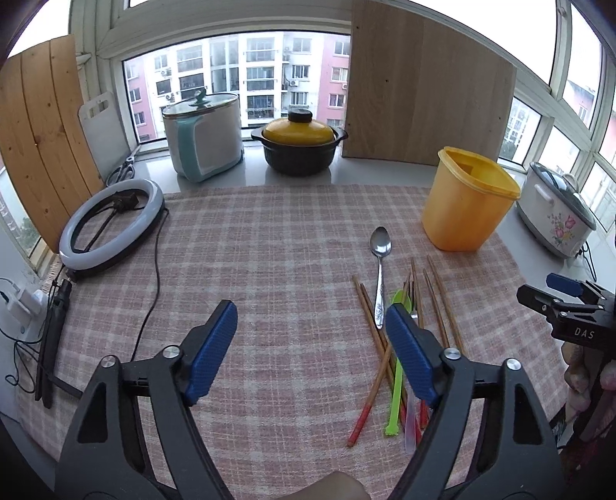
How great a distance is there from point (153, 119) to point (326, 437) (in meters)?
0.806

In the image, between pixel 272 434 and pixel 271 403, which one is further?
pixel 271 403

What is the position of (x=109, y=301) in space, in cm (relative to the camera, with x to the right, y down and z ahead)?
(-28.6, 8.5, 24.2)

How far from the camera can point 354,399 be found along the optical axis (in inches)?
7.87

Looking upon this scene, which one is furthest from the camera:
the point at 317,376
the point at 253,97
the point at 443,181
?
the point at 253,97

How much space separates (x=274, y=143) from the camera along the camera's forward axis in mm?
410

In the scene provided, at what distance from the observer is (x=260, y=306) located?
0.270 metres

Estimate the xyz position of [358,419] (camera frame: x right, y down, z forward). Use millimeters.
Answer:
(49, 174, 183)

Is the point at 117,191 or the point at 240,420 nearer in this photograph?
the point at 240,420

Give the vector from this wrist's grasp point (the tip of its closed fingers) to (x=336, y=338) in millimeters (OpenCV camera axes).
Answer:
(31, 72, 117)

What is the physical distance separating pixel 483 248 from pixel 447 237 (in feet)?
0.389

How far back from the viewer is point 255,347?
23.5cm

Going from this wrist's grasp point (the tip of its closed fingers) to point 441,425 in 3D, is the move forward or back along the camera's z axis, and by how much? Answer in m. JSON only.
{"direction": "back", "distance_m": 0.089}

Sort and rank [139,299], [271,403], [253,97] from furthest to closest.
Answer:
[253,97], [139,299], [271,403]

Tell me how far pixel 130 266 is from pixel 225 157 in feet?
0.943

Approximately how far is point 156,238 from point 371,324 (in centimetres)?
34.6

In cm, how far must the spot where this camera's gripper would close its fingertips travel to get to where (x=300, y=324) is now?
14.0

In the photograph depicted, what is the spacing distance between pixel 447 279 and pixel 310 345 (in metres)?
0.225

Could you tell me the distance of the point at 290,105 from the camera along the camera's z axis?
22.75 inches

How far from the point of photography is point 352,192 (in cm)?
44.1

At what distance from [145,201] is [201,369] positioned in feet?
1.475

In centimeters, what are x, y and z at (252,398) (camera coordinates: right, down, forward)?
(-5.6, 15.6, 19.5)

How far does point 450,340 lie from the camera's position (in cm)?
24.4

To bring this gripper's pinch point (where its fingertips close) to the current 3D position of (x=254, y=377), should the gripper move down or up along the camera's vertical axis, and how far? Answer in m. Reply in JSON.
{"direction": "down", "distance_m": 0.104}

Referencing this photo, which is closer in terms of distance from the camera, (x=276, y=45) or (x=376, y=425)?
(x=376, y=425)

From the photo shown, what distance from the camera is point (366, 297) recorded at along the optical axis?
0.933ft

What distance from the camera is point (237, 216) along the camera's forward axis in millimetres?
377
